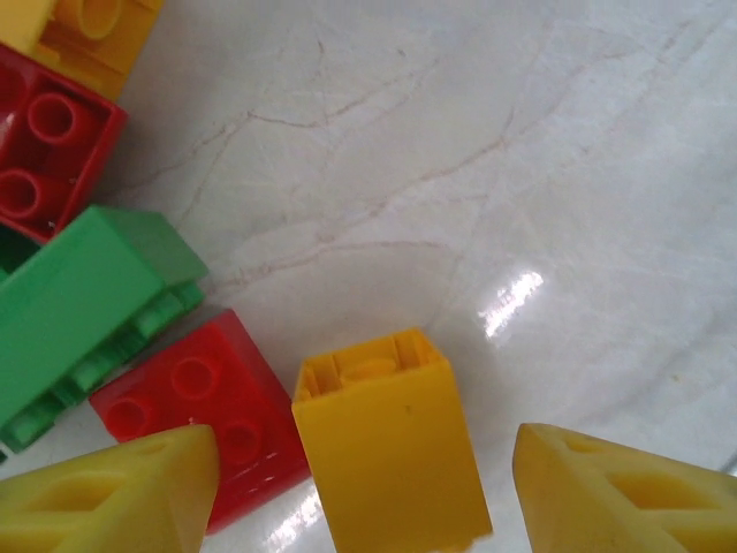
- If a scanner moves across this frame left to right, which of the green brick at (82, 307) or the yellow brick at (390, 449) gets scanned earlier?
- the green brick
- If the yellow brick at (390, 449) and the square red brick at (202, 403) swapped places, would the yellow brick at (390, 449) end up farther left in the picture?
- yes
- If you reflected this image in a mirror held along its bottom edge, would the reflection show the green brick at (82, 307) to the right or left of the square red brick at (202, 403)?
- left
- With image rows numbered from the top starting at zero, is the row number of the yellow brick at (390, 449) larger than that of the green brick at (82, 307)?
- yes
